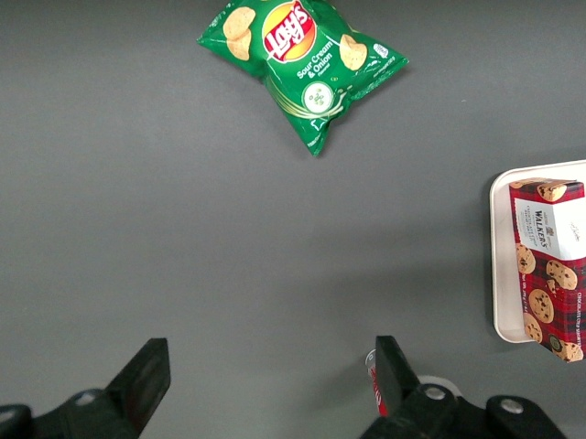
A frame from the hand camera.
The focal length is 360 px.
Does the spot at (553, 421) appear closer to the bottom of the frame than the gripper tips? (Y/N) Y.
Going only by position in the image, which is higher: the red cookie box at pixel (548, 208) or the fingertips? The red cookie box at pixel (548, 208) is higher in the image.
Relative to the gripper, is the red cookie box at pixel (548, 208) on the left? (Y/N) N
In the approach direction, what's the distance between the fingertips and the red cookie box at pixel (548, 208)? 271 millimetres ahead.
